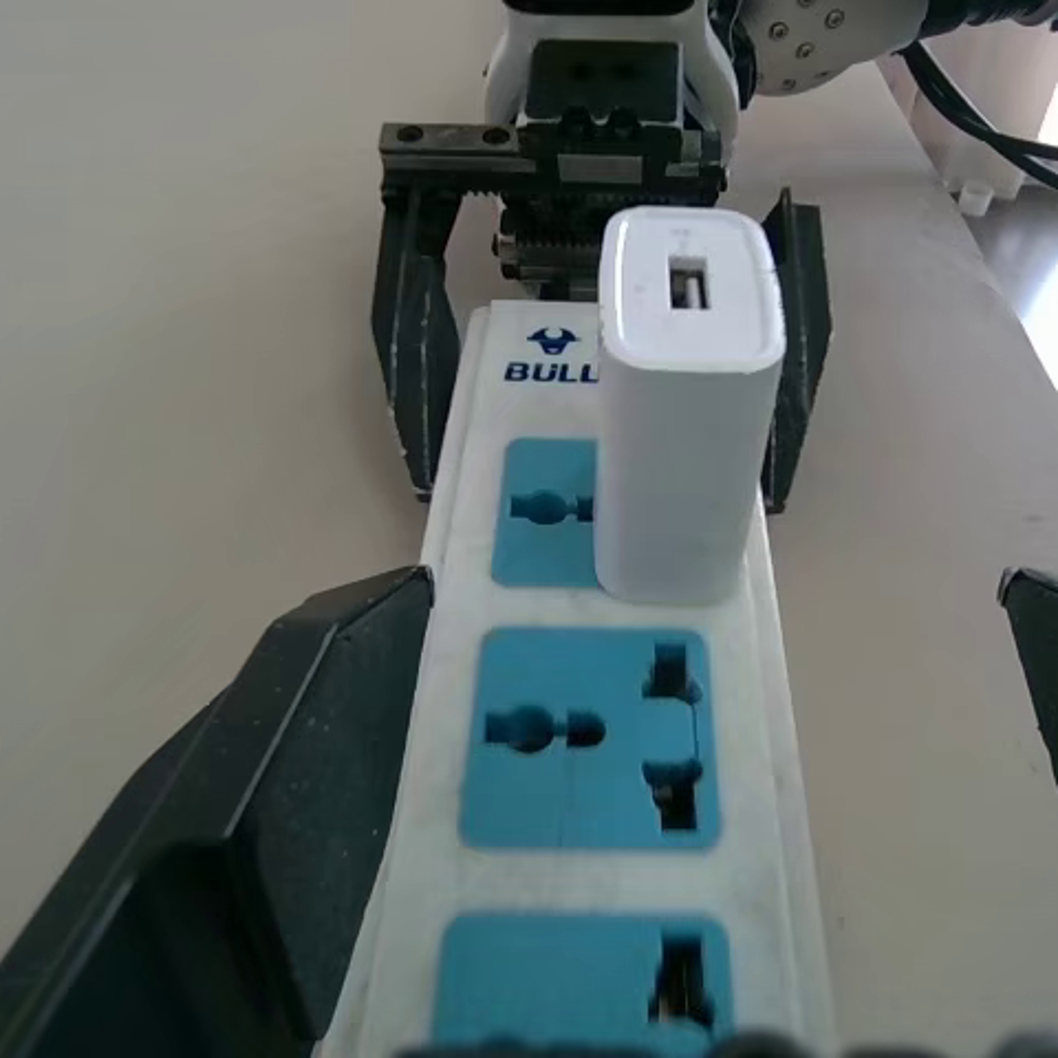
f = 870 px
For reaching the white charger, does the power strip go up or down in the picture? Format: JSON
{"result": "up"}
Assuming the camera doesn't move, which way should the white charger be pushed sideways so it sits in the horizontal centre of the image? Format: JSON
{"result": "left"}
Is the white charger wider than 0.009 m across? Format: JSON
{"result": true}
